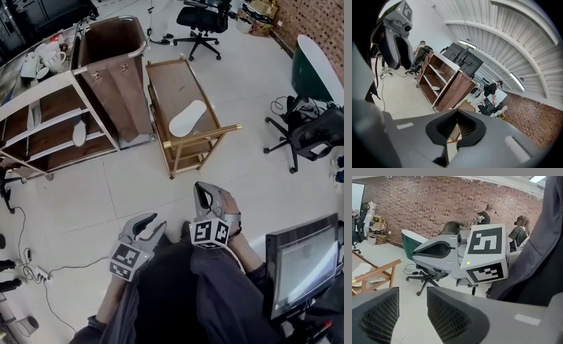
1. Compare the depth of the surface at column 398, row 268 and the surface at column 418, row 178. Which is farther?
surface at column 418, row 178
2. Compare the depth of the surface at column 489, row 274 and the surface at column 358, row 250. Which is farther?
surface at column 358, row 250
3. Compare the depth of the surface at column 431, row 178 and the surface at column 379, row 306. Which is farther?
surface at column 431, row 178
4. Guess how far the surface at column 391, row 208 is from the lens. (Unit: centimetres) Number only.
274
